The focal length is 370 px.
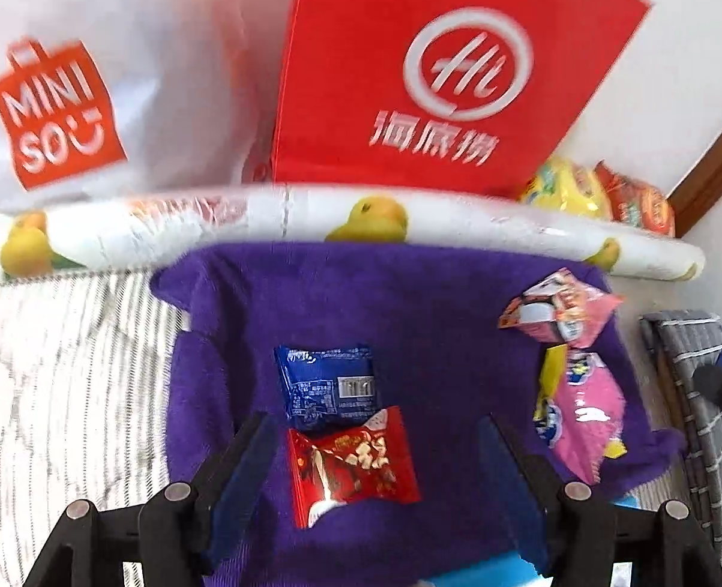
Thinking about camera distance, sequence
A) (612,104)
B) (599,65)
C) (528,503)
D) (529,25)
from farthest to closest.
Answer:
(612,104), (599,65), (529,25), (528,503)

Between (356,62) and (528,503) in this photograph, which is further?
(356,62)

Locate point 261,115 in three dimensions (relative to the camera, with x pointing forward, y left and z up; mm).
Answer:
(257, 78, 139)

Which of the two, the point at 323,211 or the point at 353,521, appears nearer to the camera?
the point at 353,521

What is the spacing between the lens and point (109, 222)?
18.9 centimetres

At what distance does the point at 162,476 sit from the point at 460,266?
0.815ft

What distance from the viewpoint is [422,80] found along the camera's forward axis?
20.5 centimetres

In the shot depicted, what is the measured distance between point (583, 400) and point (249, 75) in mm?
317

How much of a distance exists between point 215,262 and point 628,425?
0.335 metres

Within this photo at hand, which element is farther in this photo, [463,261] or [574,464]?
[463,261]

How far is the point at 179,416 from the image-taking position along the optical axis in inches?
6.33

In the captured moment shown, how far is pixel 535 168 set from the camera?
0.282 m

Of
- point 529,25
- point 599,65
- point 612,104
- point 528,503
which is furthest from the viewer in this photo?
point 612,104

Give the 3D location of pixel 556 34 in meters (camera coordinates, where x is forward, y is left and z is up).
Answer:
(0.169, -0.121, 0.170)

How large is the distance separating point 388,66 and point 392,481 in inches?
9.42

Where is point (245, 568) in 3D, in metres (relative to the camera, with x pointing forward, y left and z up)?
(0.126, 0.054, -0.122)

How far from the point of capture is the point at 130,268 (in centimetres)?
22.1

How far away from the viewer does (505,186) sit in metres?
0.295

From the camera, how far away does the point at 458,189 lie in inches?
11.48

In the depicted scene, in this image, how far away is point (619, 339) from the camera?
271mm

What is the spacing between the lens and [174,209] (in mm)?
200

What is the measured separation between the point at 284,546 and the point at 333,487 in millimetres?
44

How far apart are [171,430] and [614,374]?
13.04 inches
